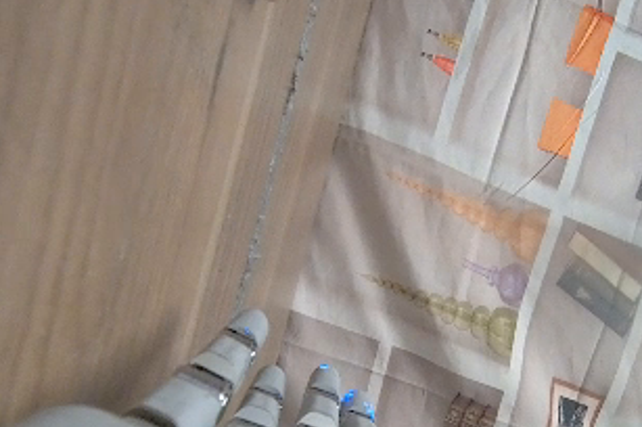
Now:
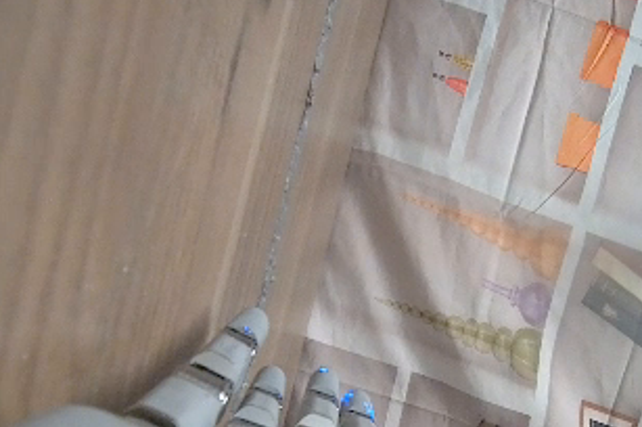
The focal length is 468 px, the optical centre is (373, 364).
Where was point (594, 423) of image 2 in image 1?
[564, 400]
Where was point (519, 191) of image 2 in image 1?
[501, 174]
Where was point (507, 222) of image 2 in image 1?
[488, 204]
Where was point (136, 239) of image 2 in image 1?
[131, 230]
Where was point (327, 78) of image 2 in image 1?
[312, 62]
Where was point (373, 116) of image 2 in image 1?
[360, 92]
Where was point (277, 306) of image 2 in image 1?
[262, 279]
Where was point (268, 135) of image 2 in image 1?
[252, 124]
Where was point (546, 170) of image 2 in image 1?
[528, 154]
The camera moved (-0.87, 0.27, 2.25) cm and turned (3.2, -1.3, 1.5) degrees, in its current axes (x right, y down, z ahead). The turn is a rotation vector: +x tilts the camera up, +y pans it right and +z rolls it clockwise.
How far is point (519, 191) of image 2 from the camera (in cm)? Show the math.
In image 1: (501, 174)
Lens distortion: small, but non-square pixels can throw off triangulation
Depth: about 53.6 cm
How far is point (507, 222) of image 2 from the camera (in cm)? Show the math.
In image 1: (488, 204)
Lens distortion: small, but non-square pixels can throw off triangulation
Depth: about 53.7 cm
